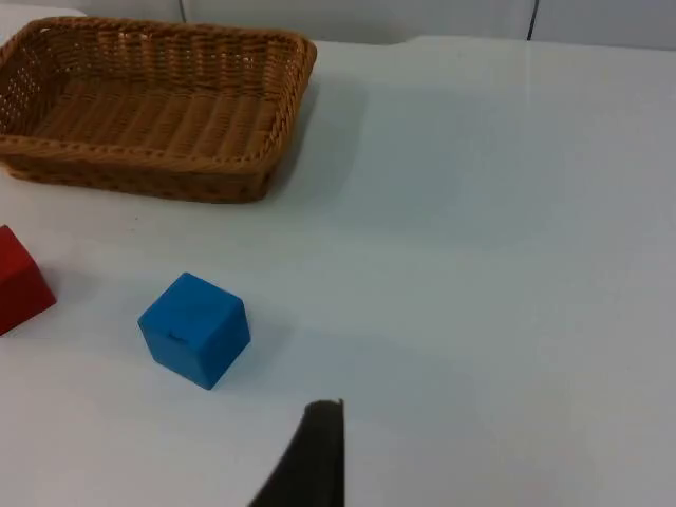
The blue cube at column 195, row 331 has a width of 6.8 centimeters.
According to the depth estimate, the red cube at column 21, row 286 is 46.0 centimeters from the camera.
